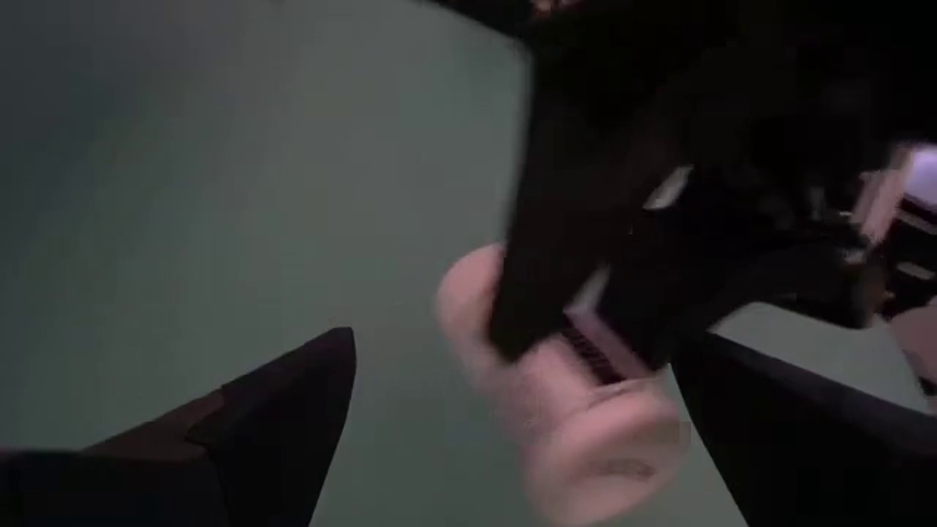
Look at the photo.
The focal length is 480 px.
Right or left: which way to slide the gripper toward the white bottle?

right

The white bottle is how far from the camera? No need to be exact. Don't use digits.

four inches

